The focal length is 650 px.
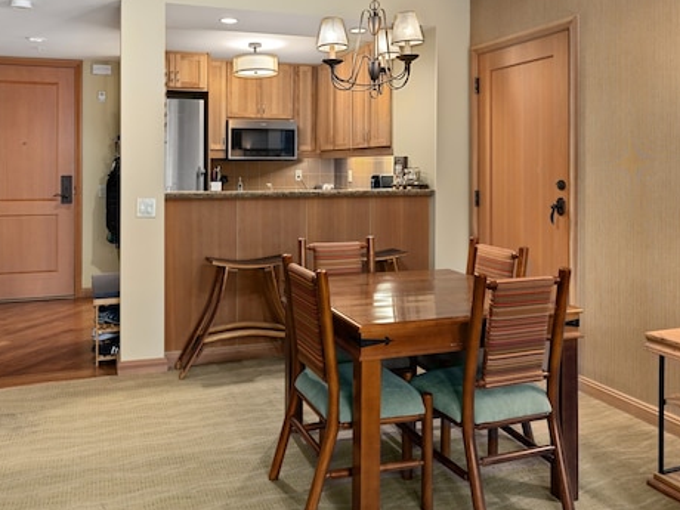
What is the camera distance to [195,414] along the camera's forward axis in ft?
10.9

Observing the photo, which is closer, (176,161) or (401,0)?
(401,0)

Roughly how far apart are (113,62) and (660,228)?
16.8ft

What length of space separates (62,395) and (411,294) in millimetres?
2113

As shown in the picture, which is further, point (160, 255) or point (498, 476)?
point (160, 255)

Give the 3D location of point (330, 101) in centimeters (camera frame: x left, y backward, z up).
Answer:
(10, -639, 151)

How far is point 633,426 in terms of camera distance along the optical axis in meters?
3.28

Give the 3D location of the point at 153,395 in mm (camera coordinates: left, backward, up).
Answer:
(1035, -3575, -776)

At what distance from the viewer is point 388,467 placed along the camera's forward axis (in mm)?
2237

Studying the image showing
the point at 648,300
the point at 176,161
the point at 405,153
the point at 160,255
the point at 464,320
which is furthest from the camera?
the point at 176,161

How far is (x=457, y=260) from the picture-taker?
4.75 metres

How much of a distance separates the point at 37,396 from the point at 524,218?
3.08m

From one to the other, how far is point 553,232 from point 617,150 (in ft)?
2.19

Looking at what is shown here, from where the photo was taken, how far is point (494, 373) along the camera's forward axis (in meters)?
2.24

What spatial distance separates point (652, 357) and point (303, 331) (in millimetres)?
1944

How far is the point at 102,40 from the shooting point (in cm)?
520

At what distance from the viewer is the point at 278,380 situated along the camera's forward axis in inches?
152

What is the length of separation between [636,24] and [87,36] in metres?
3.87

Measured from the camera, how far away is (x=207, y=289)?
4.14 meters

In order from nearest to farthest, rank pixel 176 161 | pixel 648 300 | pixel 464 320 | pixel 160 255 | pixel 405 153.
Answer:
pixel 464 320 < pixel 648 300 < pixel 160 255 < pixel 405 153 < pixel 176 161

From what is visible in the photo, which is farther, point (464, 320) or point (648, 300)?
point (648, 300)

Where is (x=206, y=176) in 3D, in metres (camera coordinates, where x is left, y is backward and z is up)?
(1.30, -6.28, 0.76)

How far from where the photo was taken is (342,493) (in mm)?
2513
